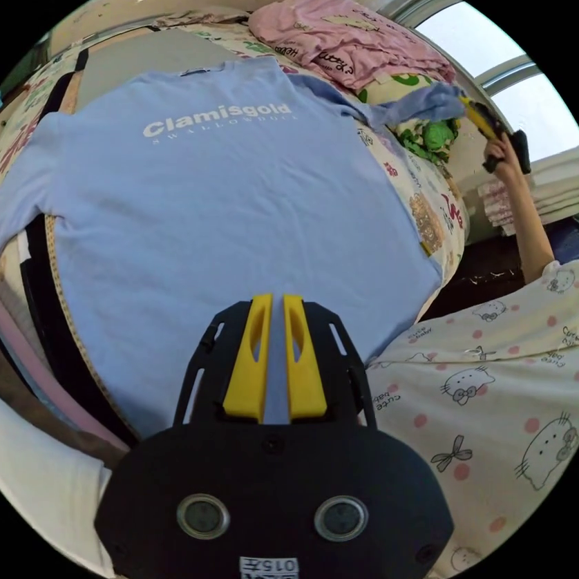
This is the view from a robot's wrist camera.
Input: How much is the distance from the spot at (x=130, y=157) to the spot at (x=365, y=340)?
a) 47 centimetres
b) 82 centimetres
c) 16 centimetres
d) 27 centimetres
Output: a)
Input: How far does the camera sit from the spot at (x=143, y=305)?
a) 18 centimetres
b) 53 centimetres
c) 31 centimetres
Output: a)
Input: Tell me if the spot at (x=365, y=340) is nearer to the camera than 20 centimetres.
a) Yes
b) No
Output: b)
Input: Estimate depth: the spot at (x=130, y=157).
a) 19 centimetres
b) 108 centimetres
c) 60 centimetres
d) 34 centimetres
Output: a)
Input: Camera-to-spot at (x=351, y=324) range?
a) 47 centimetres
b) 30 centimetres
Output: b)
Input: How far off is the spot at (x=351, y=324) from the spot at (x=329, y=233)?
a) 15 centimetres
b) 10 centimetres
Output: a)
